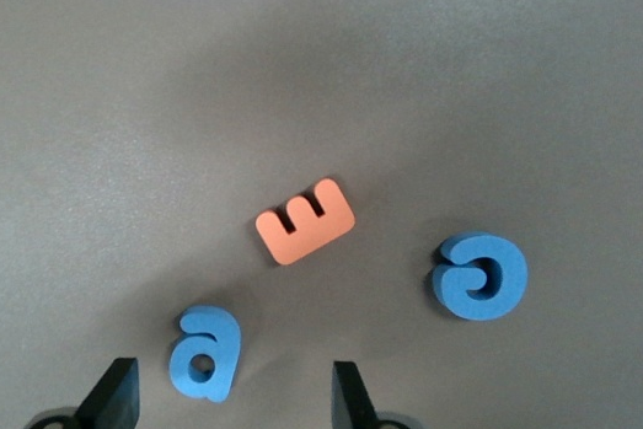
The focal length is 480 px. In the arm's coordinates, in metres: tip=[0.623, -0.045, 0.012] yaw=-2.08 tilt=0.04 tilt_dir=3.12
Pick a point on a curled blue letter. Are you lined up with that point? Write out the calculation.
Curled blue letter: at (480, 288)
Where the gripper would land: (235, 379)
Gap right in the picture ≈ 0.092 m
Gap up in the picture ≈ 0.030 m
Picture right, in the arm's axes = (cos(yaw), sin(yaw)) = (cos(-2.08), sin(-2.08)) = (-0.487, -0.873)
Picture up, in the arm's axes = (-sin(yaw), cos(yaw)) = (0.873, -0.487)
Move = gap right × picture right + gap up × picture up = 0.092 × (-0.487, -0.873) + 0.030 × (0.873, -0.487) = (-0.019, -0.095) m
Target = tip + move = (0.623, -0.045) + (-0.019, -0.095) = (0.604, -0.140) m
Distance to move = √((-0.019)² + (-0.095)²) = 0.097 m
Lined up (within 0.02 m)? 0.097 ≥ 0.02, so no
